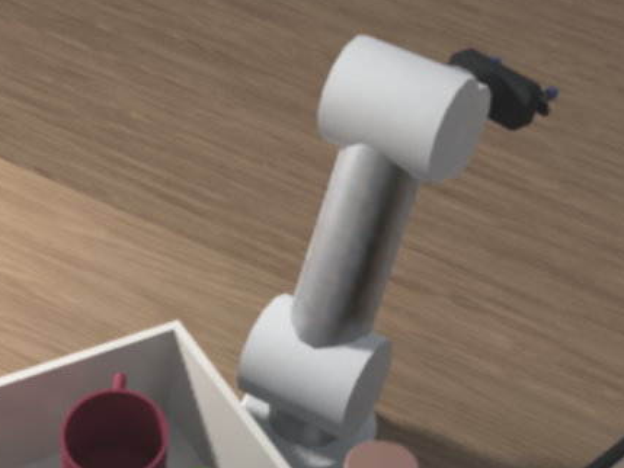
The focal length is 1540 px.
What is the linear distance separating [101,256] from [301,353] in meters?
0.387

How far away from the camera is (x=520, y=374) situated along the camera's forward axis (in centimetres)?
285.4

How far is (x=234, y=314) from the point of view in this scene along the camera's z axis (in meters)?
1.685

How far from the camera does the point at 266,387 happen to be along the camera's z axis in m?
1.454

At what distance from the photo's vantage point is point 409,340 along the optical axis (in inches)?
66.15

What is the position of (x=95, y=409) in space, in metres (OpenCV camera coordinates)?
(-0.188, 0.153, 1.357)

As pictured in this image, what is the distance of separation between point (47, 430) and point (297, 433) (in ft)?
0.775

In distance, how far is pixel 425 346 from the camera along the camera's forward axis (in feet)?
5.497

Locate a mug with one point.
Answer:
(112,451)

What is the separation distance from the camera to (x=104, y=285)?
1701 mm

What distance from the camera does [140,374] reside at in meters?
1.496

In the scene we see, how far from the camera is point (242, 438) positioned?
4.629 ft

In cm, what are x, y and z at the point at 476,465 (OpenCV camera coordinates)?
(16.5, 23.3, 154.7)
